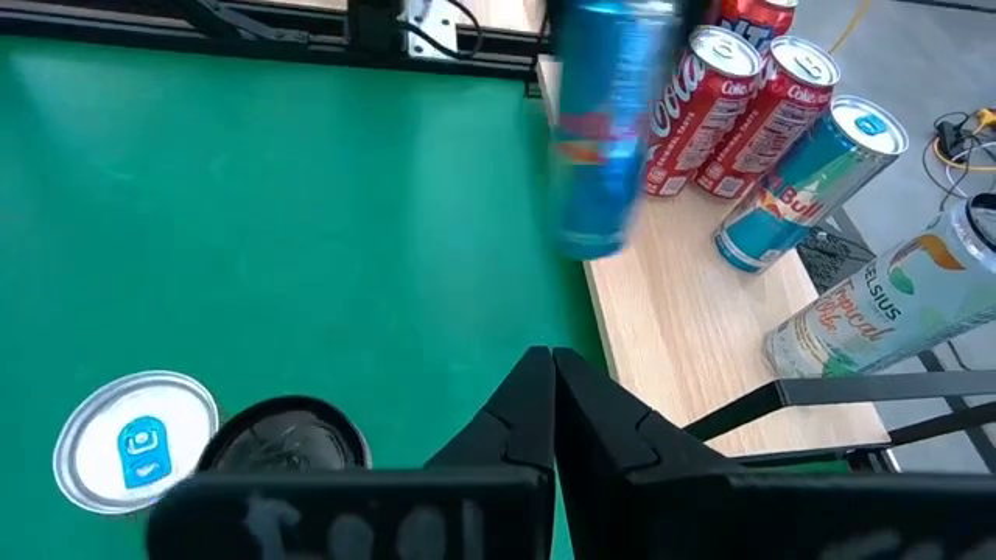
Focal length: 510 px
Taking image rows numbered from the top, is the row of the blue Red Bull can at (856, 140) minus the row of the blue-tabbed can at (620, 33) positive or negative?
positive
If the blue Red Bull can at (856, 140) got shoved away from the blue-tabbed can at (620, 33), would it move to the right from the camera's view?
yes
In an upside-down mirrored copy of this picture, flipped only top to bottom, which half holds the red Coca-Cola can at (710, 91): left or right?
right
From the camera's view, which side of the blue Red Bull can at (856, 140) should you push, right or left, to slide it toward the blue-tabbed can at (620, 33)?
right
